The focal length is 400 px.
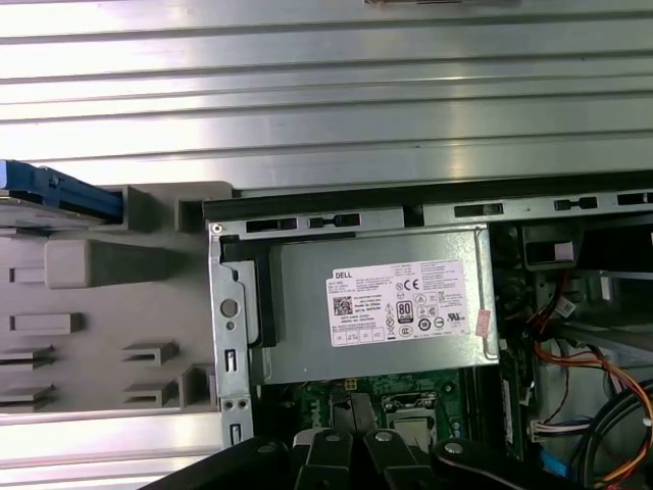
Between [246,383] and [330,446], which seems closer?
[330,446]

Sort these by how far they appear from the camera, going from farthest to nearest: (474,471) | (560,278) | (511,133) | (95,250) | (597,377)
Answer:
(511,133) > (597,377) > (560,278) > (95,250) > (474,471)

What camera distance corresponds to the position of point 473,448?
0.103 m

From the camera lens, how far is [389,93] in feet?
1.277

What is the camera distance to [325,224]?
0.214 metres

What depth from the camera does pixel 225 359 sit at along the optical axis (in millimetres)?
206

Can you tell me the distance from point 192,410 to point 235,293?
223mm

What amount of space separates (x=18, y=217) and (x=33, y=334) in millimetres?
126

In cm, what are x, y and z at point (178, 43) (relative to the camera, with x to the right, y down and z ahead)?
(-14.4, -19.9, 38.6)

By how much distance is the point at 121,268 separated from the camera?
281 mm

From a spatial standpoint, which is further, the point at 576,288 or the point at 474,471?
the point at 576,288

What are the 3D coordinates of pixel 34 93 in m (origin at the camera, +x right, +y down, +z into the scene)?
(-0.280, -0.150, 0.381)

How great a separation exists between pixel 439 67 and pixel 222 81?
0.210 metres

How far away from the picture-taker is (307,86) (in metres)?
0.387

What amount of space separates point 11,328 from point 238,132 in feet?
0.885

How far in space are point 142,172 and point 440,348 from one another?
1.026 feet

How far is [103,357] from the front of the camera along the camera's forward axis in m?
0.367

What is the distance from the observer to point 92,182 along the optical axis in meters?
0.379

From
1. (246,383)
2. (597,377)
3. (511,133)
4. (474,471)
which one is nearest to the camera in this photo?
(474,471)

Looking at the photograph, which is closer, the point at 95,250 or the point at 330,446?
the point at 330,446

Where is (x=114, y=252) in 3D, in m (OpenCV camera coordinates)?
(-0.142, 0.002, 0.268)

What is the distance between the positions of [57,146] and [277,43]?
23.1 centimetres

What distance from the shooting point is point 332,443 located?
0.110 meters
